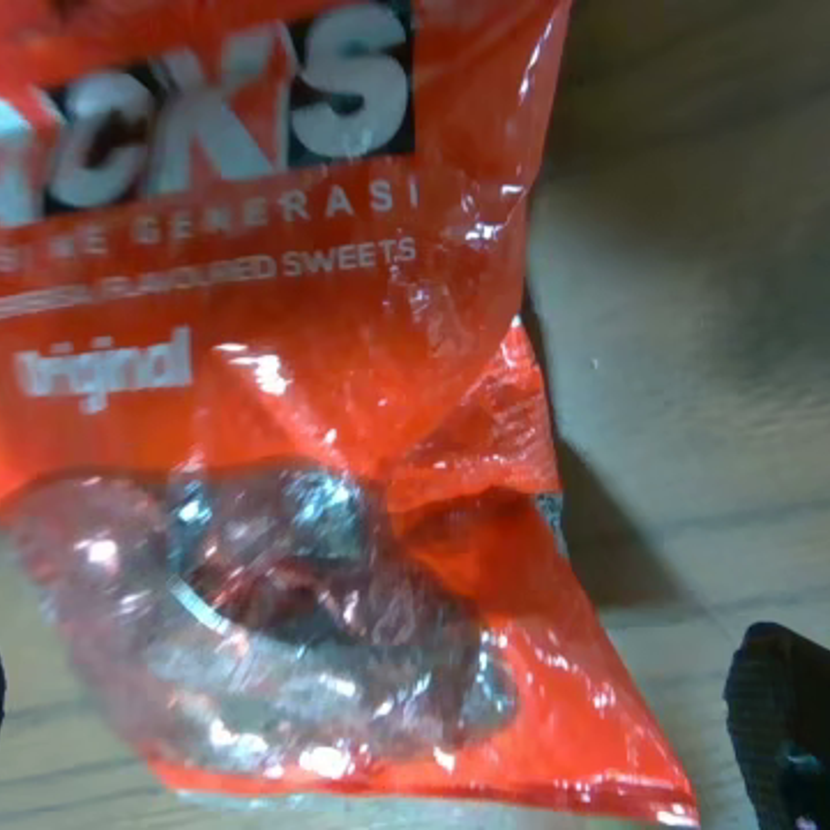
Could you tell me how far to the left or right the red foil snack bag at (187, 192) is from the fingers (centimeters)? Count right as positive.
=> -2.1
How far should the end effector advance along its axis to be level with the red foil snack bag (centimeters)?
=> 2.1
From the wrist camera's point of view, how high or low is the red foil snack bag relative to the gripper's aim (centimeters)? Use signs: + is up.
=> 5.8
